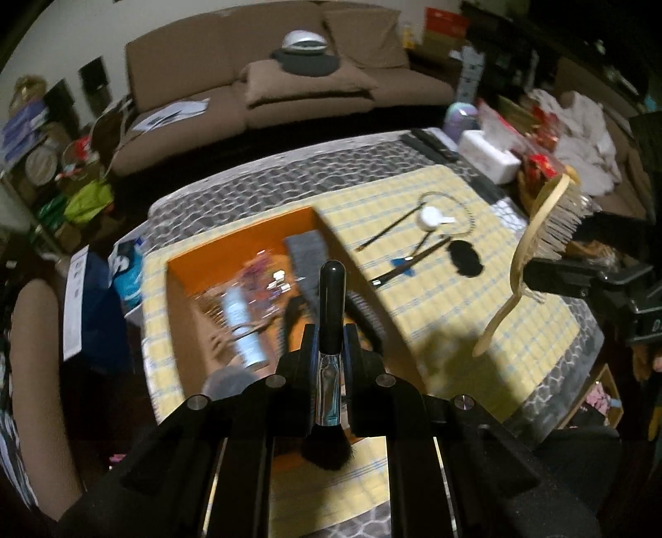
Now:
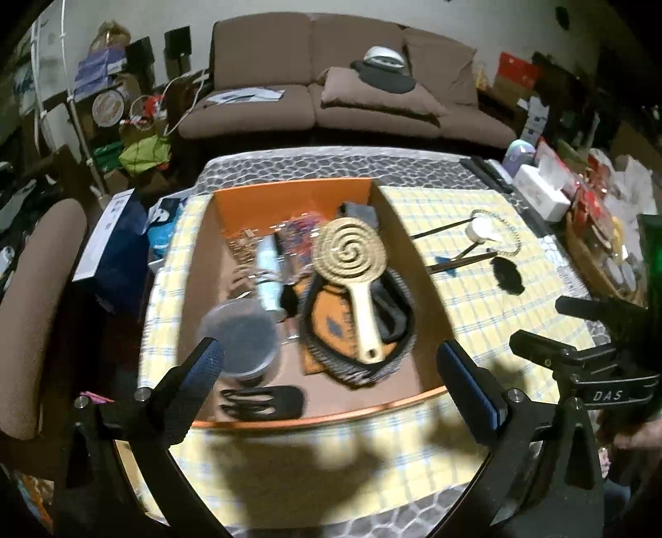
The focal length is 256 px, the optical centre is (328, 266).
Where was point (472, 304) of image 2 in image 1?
[433, 300]
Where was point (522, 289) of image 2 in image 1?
[481, 268]
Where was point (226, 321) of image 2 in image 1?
[220, 387]
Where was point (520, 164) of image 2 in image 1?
[462, 129]
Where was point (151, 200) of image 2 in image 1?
[107, 246]
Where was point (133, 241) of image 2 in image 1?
[103, 296]
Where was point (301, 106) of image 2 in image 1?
[229, 113]
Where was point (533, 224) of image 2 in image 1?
[484, 192]
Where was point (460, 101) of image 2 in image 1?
[390, 65]
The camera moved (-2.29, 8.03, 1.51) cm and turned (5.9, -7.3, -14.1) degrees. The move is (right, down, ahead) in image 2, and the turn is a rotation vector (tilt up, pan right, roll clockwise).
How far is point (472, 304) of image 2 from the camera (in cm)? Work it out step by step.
In image 1: (433, 300)
Lens distortion: too large to triangulate
Depth by eye ≈ 33.8 cm
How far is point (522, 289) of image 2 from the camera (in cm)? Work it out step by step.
In image 1: (481, 268)
Lens distortion: too large to triangulate
Depth by eye ≈ 36.0 cm
